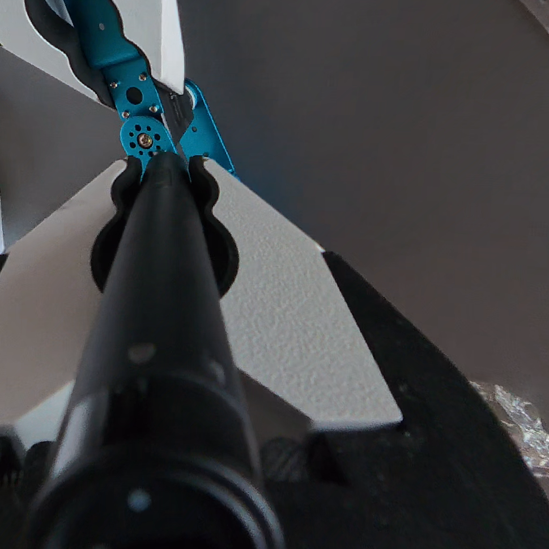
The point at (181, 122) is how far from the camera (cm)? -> 21.6 cm
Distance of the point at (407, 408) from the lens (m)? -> 0.075 m
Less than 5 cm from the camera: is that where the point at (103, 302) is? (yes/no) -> No
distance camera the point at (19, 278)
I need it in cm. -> 8.1 cm
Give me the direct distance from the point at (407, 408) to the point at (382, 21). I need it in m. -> 0.214 m
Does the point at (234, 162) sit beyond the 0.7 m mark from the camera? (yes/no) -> No
